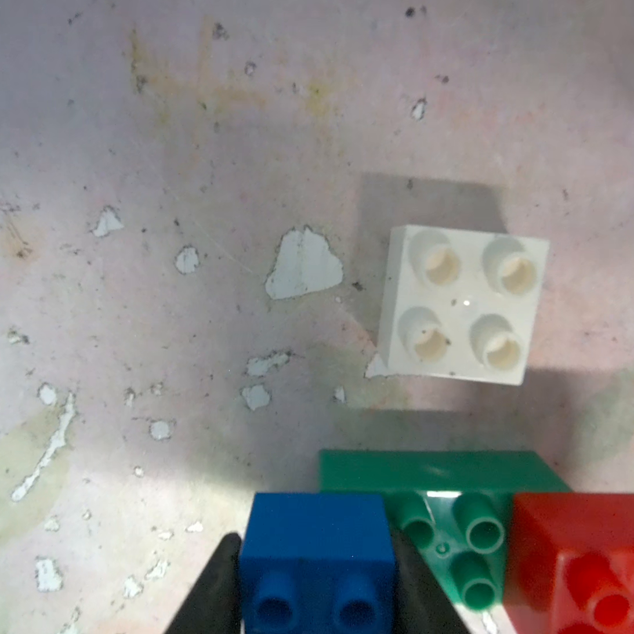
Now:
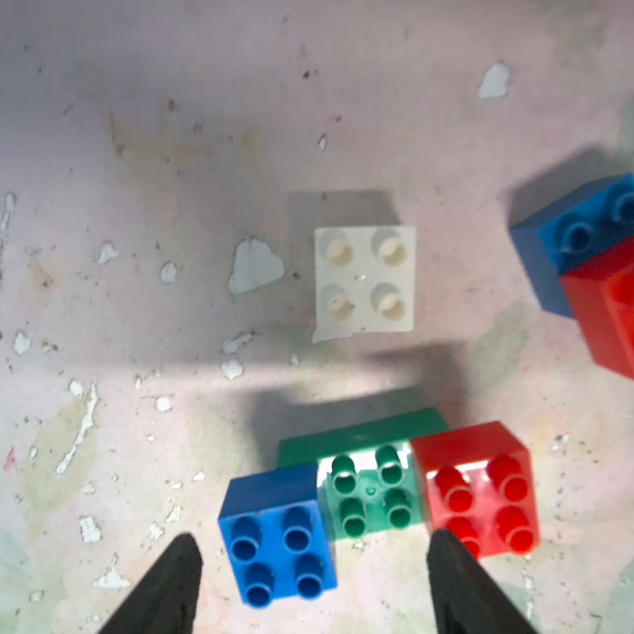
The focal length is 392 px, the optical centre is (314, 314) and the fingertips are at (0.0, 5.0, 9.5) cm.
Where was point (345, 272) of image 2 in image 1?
[442, 292]
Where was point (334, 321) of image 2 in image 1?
[417, 358]
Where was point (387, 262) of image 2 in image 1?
[504, 286]
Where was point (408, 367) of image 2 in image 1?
[488, 423]
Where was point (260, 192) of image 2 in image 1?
[324, 167]
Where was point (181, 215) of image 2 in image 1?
[213, 184]
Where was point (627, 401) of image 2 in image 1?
out of view
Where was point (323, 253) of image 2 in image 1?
[414, 262]
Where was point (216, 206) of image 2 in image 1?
[261, 178]
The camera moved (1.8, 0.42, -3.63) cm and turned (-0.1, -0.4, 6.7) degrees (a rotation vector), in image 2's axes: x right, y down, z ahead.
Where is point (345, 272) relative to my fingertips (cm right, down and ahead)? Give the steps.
In image 1: (442, 292)
Lens distortion: small
Without the rotation = (442, 292) rotated by (0.1, 0.4, -6.7) degrees = (442, 276)
Disparity in x = 442 - 345 = 97 px
Pixels from centre = 442 - 314 = 128 px
Depth = (focal length × move right - pixels from centre × move ahead) / disparity = (392 × 1.8 - 128 × (-3.63)) / 97 = (705.6 - (-464.64)) / 97 = 1170.24 / 97 = 12.1 cm
Right of the camera = (x - centre x) × depth / focal length = (345 - 314) × 12.1 / 392 = 1.0 cm
Down from the camera = (y - centre y) × depth / focal length = (272 - 314) × 12.1 / 392 = -1.3 cm
Offset = (right, down, depth) - fingertips = (1.0, -1.3, 12.1) - (0.0, 5.0, 9.5) = (1.0, -6.3, 2.6) cm
If I closed now, would that point be between the fingertips? no
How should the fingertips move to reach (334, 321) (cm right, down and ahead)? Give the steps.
In image 1: (417, 358)
Lens distortion: small
Without the rotation = (417, 358) rotated by (0.1, 0.4, -6.7) degrees = (424, 345)
Disparity in x = 424 - 334 = 90 px
Pixels from centre = 424 - 314 = 110 px
Depth = (focal length × move right - pixels from centre × move ahead) / disparity = (392 × 1.8 - 110 × (-3.63)) / 90 = (705.6 - (-399.3)) / 90 = 1104.9 / 90 = 12.3 cm
Right of the camera = (x - centre x) × depth / focal length = (334 - 314) × 12.3 / 392 = 0.6 cm
Down from the camera = (y - centre y) × depth / focal length = (321 - 314) × 12.3 / 392 = 0.2 cm
Offset = (right, down, depth) - fingertips = (0.6, 0.2, 12.3) - (0.0, 5.0, 9.5) = (0.6, -4.8, 2.8) cm
If I closed now, would that point be between the fingertips? no
